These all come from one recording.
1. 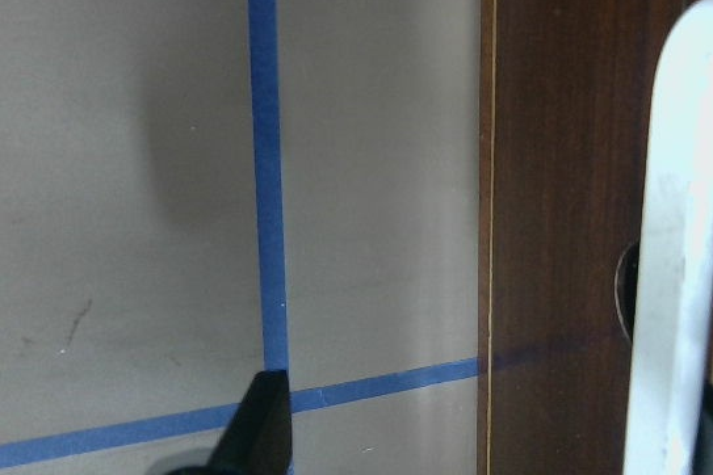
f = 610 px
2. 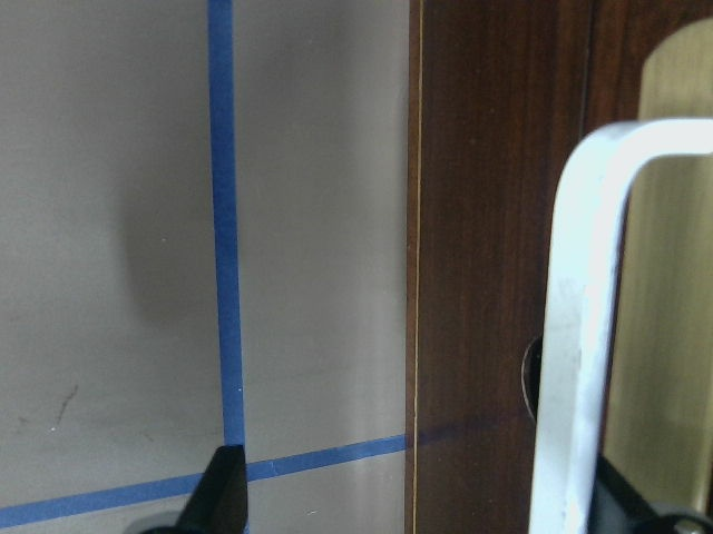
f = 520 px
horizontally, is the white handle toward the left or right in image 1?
Right.
